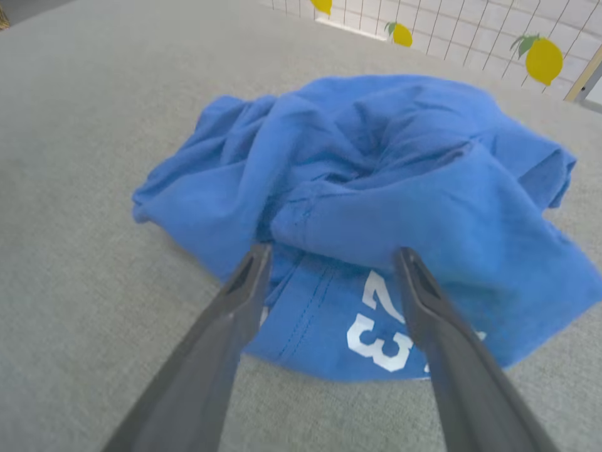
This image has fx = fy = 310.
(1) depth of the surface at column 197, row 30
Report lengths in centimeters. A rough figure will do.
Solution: 31 cm
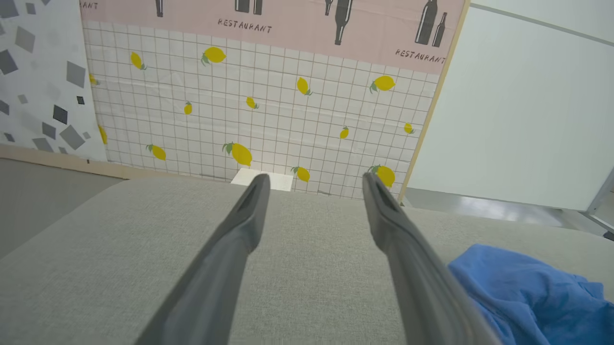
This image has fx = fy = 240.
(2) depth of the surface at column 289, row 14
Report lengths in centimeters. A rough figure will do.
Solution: 73 cm
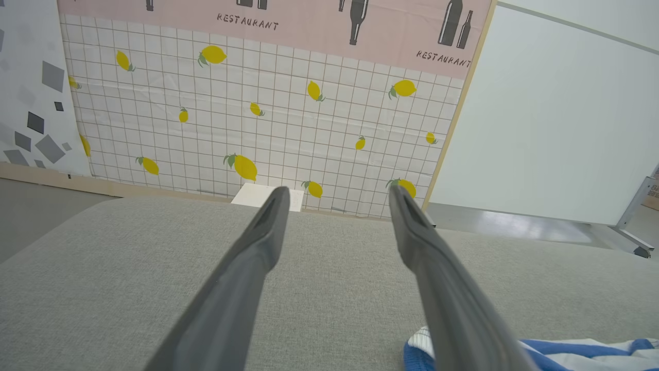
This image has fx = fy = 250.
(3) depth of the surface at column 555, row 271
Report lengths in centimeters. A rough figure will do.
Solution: 36 cm
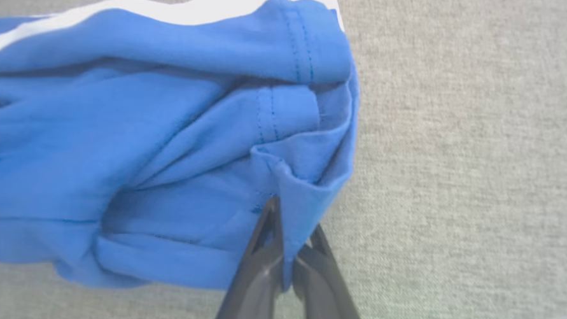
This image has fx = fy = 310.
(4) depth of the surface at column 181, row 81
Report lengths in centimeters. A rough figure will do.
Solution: 13 cm
